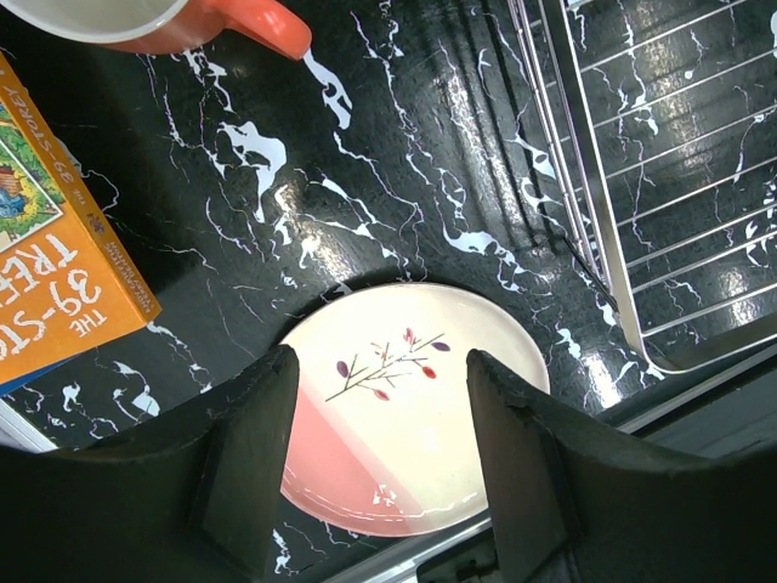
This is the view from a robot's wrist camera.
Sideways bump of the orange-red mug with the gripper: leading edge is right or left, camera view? left
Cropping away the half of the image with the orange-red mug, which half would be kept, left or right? right
